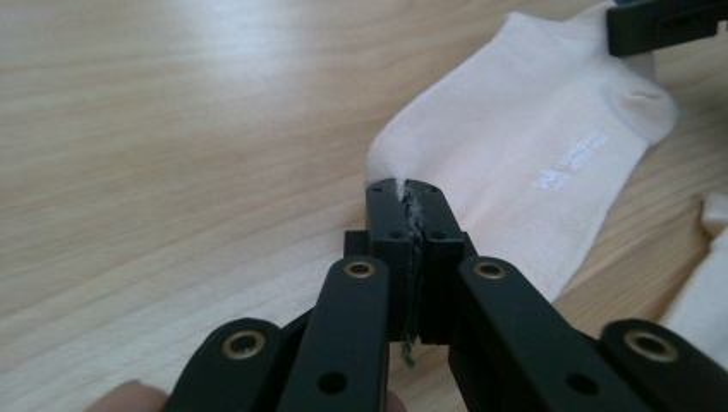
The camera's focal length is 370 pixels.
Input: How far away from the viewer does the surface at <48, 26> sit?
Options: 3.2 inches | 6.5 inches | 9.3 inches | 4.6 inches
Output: 6.5 inches
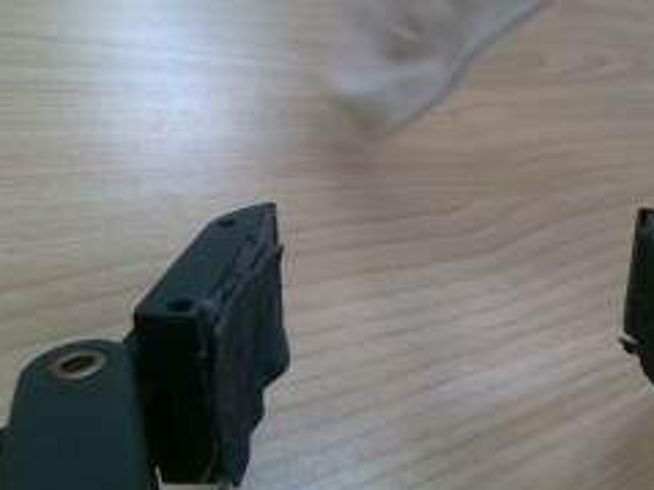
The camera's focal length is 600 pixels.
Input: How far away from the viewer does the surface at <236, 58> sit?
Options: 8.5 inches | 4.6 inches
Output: 8.5 inches
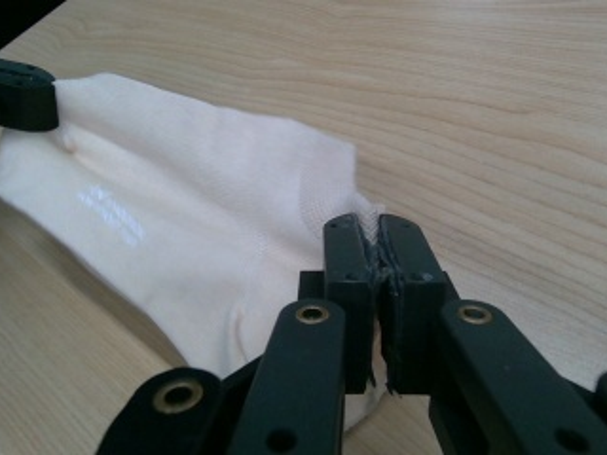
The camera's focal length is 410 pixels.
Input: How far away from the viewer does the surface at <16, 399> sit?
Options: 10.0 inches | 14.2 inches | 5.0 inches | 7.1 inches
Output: 7.1 inches
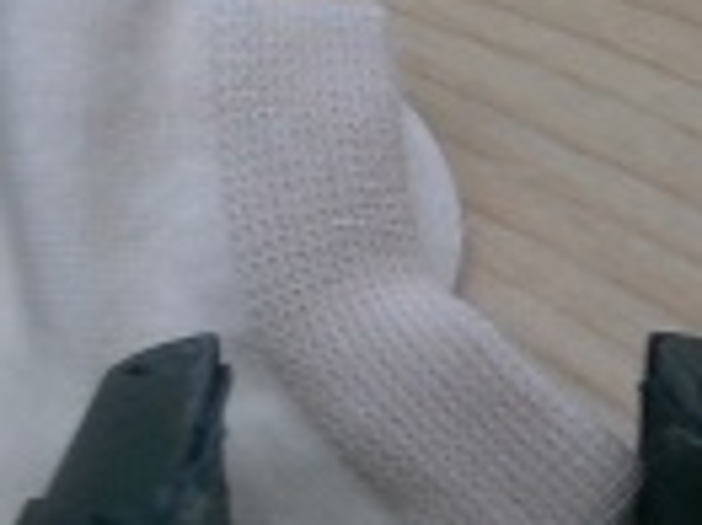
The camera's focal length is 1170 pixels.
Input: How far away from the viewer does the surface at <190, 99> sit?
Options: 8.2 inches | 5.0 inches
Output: 5.0 inches
